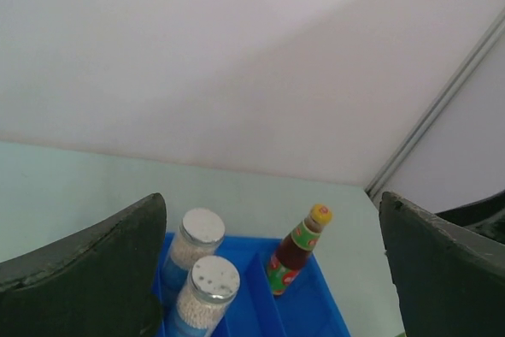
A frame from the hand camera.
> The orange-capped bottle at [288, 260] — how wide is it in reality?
~48 mm
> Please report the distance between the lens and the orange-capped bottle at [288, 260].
~561 mm
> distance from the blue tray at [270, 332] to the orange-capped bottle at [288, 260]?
~105 mm
